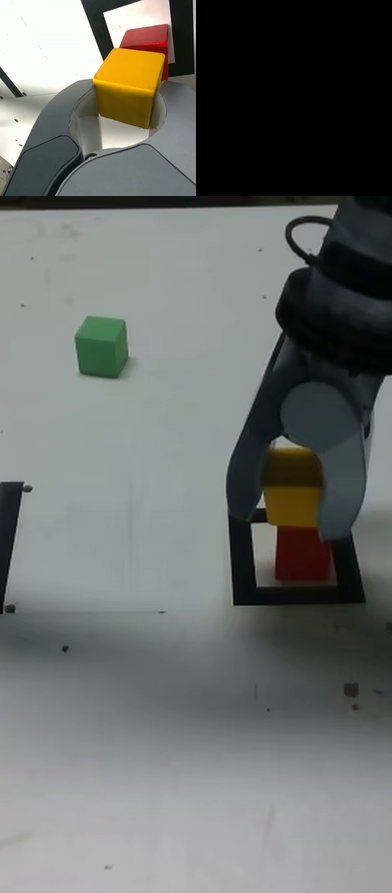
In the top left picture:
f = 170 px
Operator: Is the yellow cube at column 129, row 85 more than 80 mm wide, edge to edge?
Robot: no
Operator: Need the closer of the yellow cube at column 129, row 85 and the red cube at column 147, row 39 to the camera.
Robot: the yellow cube
